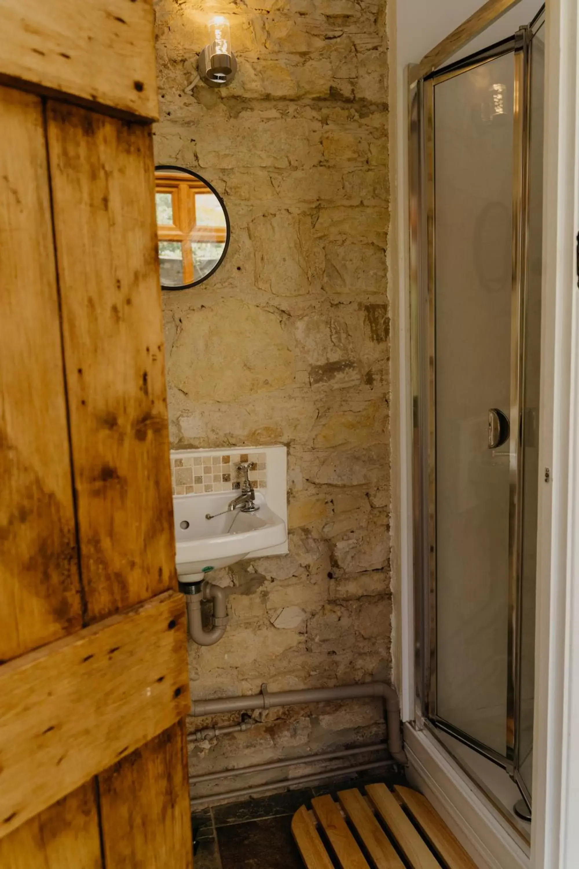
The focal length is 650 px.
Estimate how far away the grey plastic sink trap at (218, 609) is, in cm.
191.8
